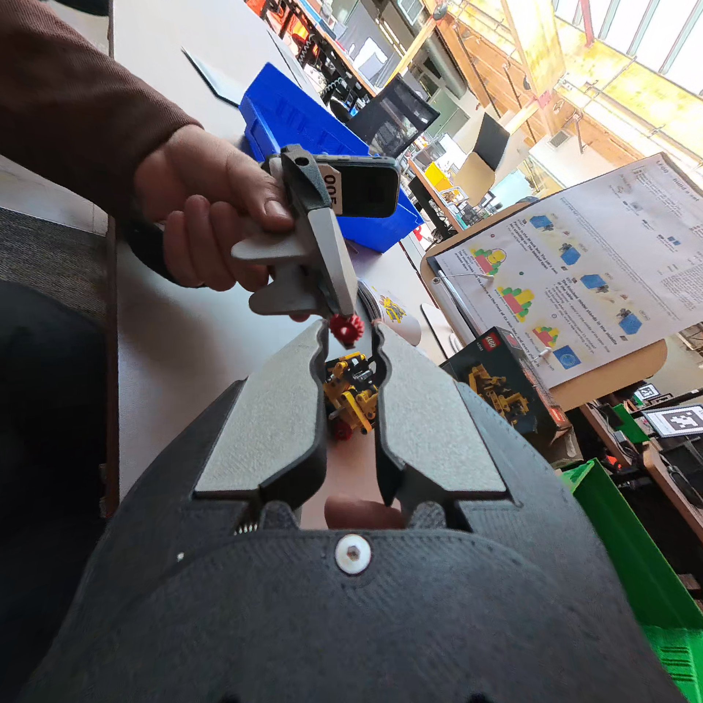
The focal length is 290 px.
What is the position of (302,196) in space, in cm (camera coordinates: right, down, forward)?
(-2.7, -8.7, 16.6)

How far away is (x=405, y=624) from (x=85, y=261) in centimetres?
131.3

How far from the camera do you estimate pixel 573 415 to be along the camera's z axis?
1.55 metres

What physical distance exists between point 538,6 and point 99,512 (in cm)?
742.0

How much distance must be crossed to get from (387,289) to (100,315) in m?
0.92

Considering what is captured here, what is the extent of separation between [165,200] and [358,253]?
1.210 feet

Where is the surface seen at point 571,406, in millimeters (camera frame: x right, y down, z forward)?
(311, 79, 419)

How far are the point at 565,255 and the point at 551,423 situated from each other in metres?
0.30

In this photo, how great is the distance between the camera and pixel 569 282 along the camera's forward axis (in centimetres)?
46.1

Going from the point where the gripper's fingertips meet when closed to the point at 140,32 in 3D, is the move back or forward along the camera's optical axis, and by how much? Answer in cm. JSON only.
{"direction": "forward", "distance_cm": 29.2}

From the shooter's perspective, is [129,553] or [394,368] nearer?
[129,553]

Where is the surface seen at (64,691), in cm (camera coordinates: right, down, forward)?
(-3.8, 4.5, 3.9)

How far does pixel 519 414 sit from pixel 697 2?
7176mm

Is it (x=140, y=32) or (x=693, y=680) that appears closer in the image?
(x=693, y=680)

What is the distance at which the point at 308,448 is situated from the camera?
72 mm

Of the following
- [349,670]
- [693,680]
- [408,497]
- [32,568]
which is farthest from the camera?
[693,680]

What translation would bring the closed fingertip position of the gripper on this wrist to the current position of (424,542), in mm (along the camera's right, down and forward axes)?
(13, 47, -101)

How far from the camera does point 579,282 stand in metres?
0.46

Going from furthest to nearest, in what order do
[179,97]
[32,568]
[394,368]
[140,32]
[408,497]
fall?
[140,32], [179,97], [32,568], [394,368], [408,497]

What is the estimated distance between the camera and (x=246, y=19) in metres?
1.01

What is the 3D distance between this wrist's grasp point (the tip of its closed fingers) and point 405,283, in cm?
50.1

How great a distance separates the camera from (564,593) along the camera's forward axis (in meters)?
0.05

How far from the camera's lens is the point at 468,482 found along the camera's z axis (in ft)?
0.22

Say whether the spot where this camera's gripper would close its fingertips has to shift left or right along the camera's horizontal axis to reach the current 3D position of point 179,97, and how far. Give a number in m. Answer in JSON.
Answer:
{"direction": "left", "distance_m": 0.241}

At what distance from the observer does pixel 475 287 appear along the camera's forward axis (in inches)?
19.77

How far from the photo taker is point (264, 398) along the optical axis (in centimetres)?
8.8

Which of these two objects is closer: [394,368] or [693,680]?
[394,368]
